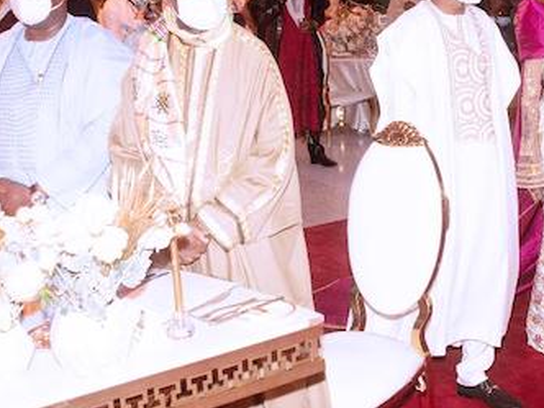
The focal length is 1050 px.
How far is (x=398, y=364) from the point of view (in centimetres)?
291

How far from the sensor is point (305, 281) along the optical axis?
287 cm

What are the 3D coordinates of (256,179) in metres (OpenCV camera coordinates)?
(-0.04, -0.06, 2.67)

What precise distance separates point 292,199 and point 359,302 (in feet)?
2.02

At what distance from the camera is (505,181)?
365 centimetres

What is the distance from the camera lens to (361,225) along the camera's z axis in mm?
3004

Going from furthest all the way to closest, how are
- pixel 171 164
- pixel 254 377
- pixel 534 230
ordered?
pixel 534 230, pixel 171 164, pixel 254 377

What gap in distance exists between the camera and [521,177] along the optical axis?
389cm

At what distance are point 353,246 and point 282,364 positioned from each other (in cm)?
100

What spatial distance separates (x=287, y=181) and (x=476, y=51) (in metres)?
1.19

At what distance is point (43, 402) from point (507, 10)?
10.5 m

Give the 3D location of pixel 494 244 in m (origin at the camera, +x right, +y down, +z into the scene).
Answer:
(0.76, 0.14, 3.69)

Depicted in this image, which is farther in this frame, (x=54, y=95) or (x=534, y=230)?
(x=534, y=230)

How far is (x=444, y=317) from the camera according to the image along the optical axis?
3756 mm

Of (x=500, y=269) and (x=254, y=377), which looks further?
(x=500, y=269)

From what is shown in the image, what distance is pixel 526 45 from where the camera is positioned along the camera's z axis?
12.6 ft

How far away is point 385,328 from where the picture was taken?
3805 millimetres

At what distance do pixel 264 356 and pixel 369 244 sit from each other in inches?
39.1

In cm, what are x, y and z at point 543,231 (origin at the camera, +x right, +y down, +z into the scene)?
(108, 11, 428)

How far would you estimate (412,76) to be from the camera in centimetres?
358

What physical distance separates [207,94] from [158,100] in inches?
5.5

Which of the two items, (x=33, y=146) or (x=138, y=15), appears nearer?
(x=33, y=146)

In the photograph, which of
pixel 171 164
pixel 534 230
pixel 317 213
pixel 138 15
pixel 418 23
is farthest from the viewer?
pixel 317 213
